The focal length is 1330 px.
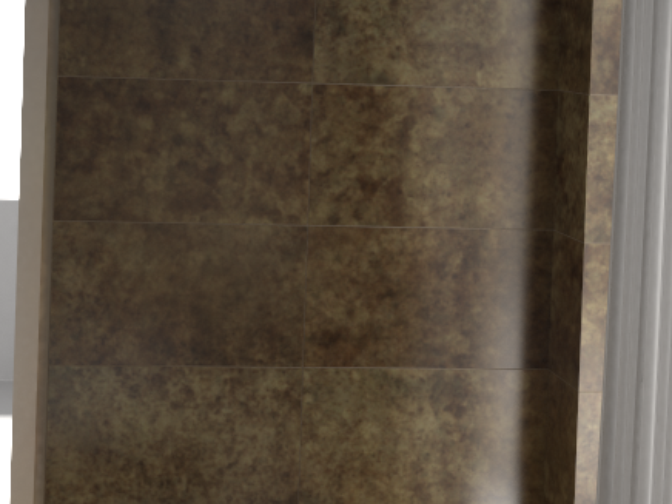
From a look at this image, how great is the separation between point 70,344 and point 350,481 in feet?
2.60

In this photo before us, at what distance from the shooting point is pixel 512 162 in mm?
3460

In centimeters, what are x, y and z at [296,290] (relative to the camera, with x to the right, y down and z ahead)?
(-10, 9, 340)

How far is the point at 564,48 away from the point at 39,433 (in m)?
1.66

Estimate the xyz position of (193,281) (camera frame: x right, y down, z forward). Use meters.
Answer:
(-0.36, 0.07, 3.35)

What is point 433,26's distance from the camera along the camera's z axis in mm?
3360

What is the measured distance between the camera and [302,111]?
333 centimetres

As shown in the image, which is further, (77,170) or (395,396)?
(395,396)

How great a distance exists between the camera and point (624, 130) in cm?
297

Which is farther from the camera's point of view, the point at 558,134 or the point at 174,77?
the point at 558,134

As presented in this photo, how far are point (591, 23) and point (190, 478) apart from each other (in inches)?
58.7

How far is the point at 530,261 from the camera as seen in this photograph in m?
3.51

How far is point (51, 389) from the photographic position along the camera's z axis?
3.32 meters

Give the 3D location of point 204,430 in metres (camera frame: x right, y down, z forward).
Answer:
(-0.33, 0.44, 3.42)

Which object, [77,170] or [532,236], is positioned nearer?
[77,170]

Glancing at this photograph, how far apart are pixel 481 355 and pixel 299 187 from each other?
64cm

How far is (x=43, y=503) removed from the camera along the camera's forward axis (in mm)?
3366

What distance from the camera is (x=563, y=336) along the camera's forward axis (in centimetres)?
346

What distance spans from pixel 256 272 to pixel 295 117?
15.6 inches

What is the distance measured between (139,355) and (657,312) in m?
1.24

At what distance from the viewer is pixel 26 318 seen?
3.38 meters
